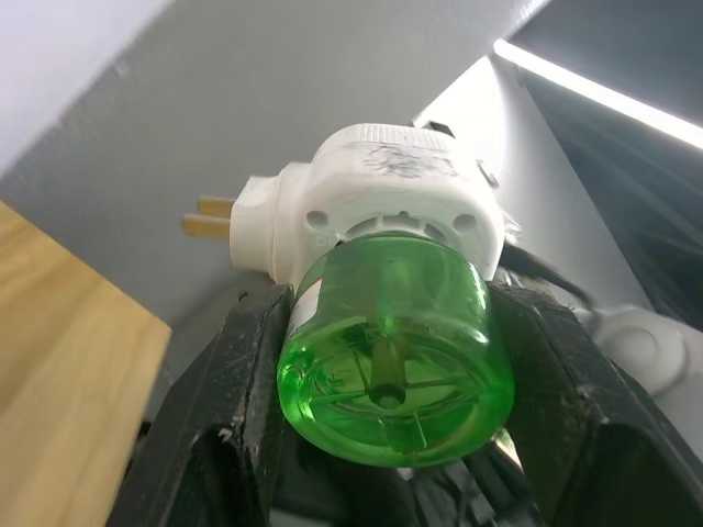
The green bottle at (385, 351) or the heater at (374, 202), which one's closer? green bottle
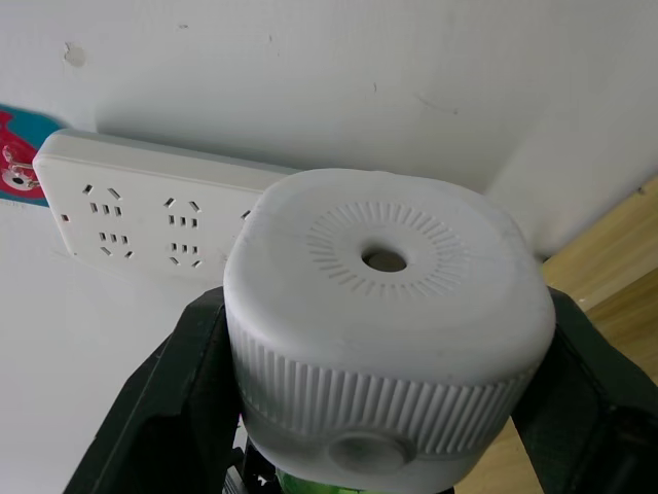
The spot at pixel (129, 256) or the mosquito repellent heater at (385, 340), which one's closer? mosquito repellent heater at (385, 340)
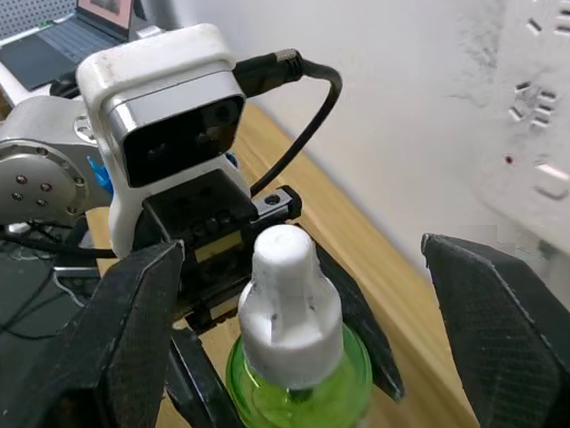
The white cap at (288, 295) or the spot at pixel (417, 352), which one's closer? white cap at (288, 295)
